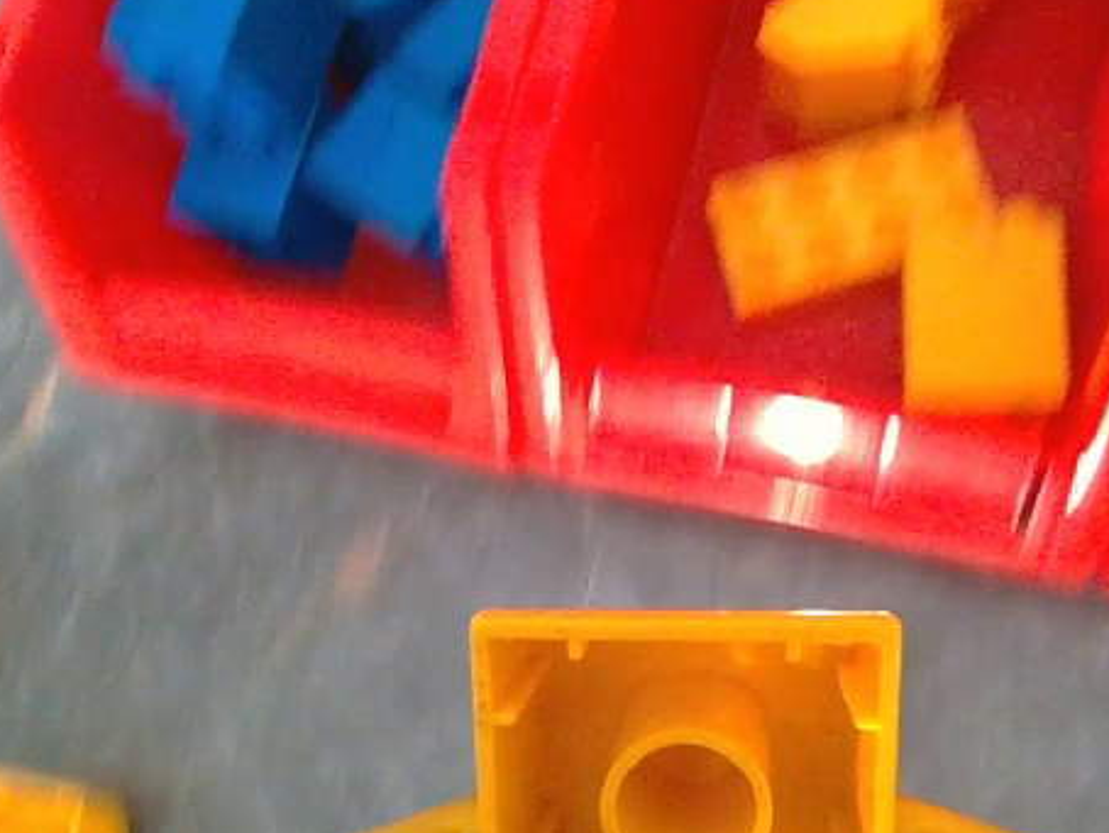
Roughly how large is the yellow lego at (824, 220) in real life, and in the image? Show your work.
Real size ≈ 6.4 cm
Edges: (719, 250), (982, 175)
Size in pixels = sqrt((982 - 719)^2 + (250 - 175)^2) = 273 px
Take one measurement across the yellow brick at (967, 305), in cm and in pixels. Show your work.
Real size ≈ 3.2 cm
Edges: (905, 305), (1063, 305)
Size in pixels = 1063 - 905 = 158 px
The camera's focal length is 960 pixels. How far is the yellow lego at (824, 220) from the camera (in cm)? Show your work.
Distance from the camera = focal length * real size / size in pixels = 960 * 6.4 / 273 = 22.5 cm
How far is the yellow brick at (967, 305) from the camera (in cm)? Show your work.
Distance from the camera = focal length * real size / size in pixels = 960 * 3.2 / 158 = 19.4 cm
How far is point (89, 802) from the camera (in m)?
0.219
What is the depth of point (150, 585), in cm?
25.1
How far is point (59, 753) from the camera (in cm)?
24.4
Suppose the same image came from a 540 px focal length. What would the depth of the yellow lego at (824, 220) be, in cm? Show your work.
Distance from the camera = focal length * real size / size in pixels = 540 * 6.4 / 273 = 12.7 cm
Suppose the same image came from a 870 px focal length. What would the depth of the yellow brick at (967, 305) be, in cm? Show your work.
Distance from the camera = focal length * real size / size in pixels = 870 * 3.2 / 158 = 17.6 cm
